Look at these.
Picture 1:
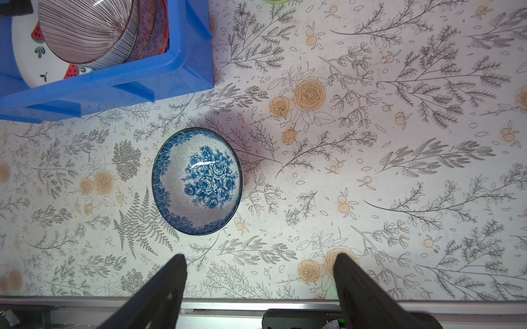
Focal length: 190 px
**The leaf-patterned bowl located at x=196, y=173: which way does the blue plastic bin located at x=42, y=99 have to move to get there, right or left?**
right

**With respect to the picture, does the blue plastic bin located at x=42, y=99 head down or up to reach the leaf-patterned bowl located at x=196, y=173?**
down

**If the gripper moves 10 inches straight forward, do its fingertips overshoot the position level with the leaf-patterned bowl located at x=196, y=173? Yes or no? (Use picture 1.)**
Yes.

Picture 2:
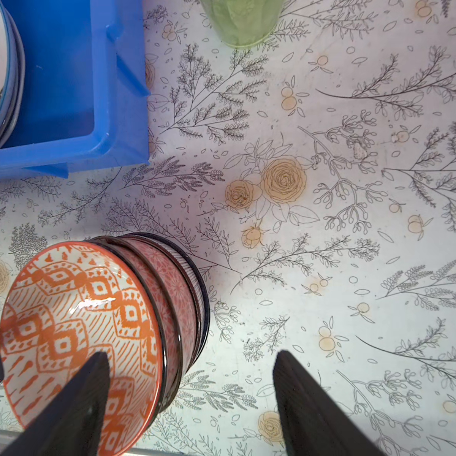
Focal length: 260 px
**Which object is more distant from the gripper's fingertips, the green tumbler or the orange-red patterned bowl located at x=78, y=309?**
green tumbler

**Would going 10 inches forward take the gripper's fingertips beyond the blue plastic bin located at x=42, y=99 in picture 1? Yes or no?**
Yes.

